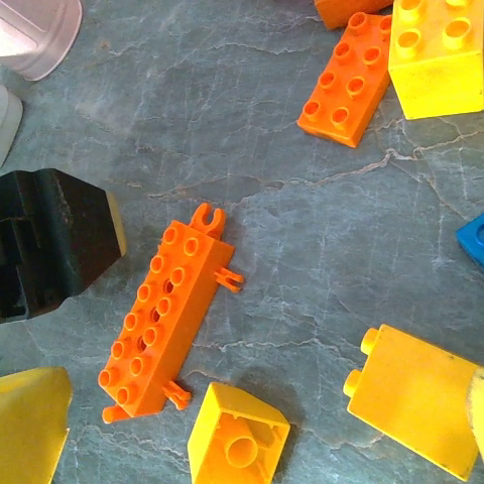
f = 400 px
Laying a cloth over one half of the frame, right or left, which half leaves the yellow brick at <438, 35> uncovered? left
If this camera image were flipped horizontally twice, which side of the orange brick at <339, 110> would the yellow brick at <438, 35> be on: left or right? right
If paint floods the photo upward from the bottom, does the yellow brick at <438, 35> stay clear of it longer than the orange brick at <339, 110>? yes
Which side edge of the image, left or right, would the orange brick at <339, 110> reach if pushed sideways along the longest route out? left
